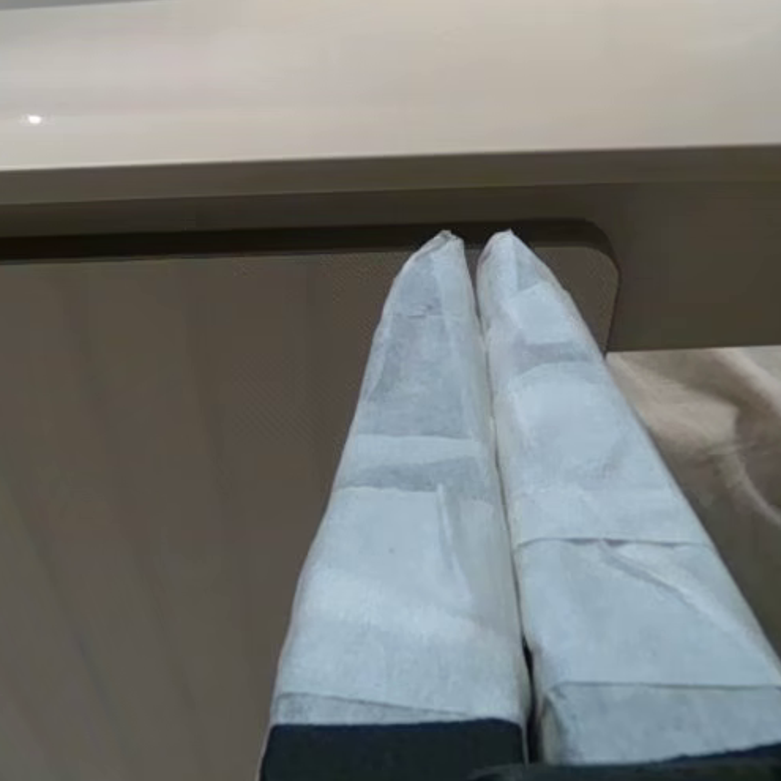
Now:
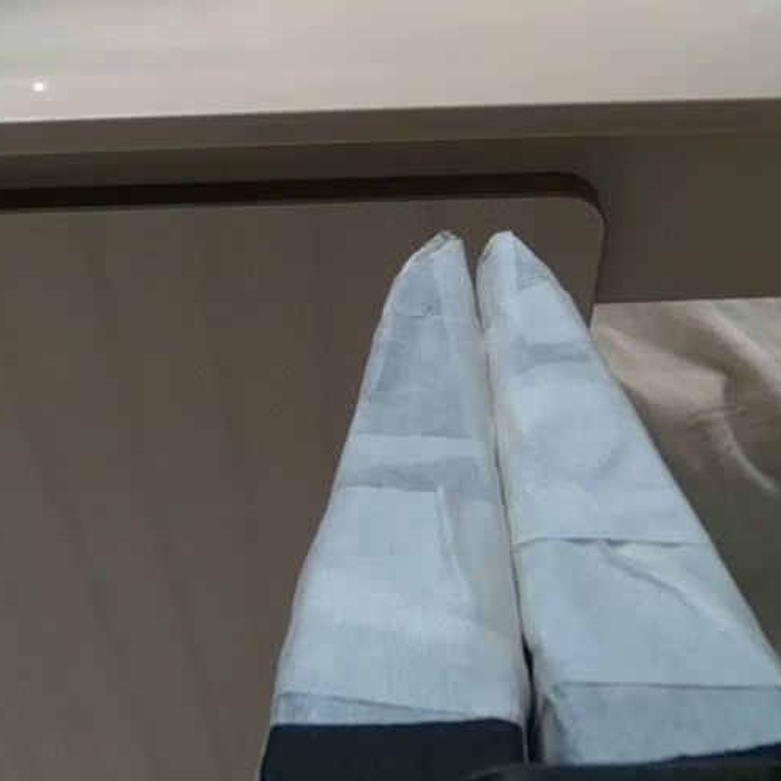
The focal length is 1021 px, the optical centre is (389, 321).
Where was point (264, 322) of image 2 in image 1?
[257, 376]
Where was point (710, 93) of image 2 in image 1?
[733, 138]
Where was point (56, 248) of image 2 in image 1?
[35, 301]
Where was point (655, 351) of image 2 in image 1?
[664, 381]
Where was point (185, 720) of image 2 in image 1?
[178, 767]
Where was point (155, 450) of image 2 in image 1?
[143, 504]
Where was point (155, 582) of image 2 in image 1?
[145, 634]
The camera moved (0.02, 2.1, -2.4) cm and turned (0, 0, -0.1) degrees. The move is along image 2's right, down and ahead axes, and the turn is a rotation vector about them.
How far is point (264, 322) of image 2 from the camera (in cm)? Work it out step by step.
In image 1: (257, 376)
Lens distortion: small
Without the rotation = (257, 376) rotated by (0, 0, 0.1) degrees = (257, 376)
Disparity in y = 376 − 322 = 54 px
Pixels from centre = 376 − 321 = 55 px
Depth = (focal length × move down − pixels from centre × move ahead) ÷ disparity = (1021 × 2.1 − 55 × (-2.4)) ÷ 54 = (2144.1 − (-132)) ÷ 54 = 2276.1 ÷ 54 = 42.1 cm
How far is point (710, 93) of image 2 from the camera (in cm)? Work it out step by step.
In image 1: (733, 138)
Lens distortion: small
Without the rotation = (733, 138) rotated by (0, 0, 0.1) degrees = (733, 139)
Disparity in y = 139 − 93 = 46 px
Pixels from centre = 139 − 321 = -182 px
Depth = (focal length × move down − pixels from centre × move ahead) ÷ disparity = (1021 × 2.1 − (-182) × (-2.4)) ÷ 46 = (2144.1 − 436.8) ÷ 46 = 1707.3 ÷ 46 = 37.1 cm
